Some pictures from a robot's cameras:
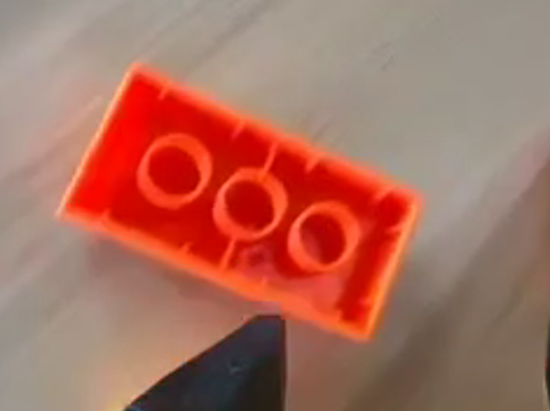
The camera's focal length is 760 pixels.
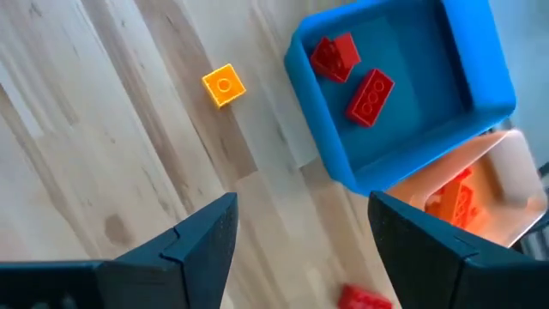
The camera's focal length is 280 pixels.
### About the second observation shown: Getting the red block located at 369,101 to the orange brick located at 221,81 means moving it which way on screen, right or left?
left

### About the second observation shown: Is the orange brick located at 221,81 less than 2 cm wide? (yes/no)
no

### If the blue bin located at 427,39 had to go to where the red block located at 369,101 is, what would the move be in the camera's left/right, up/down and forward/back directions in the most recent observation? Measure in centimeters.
left 10.1 cm, down 9.9 cm and back 5.5 cm

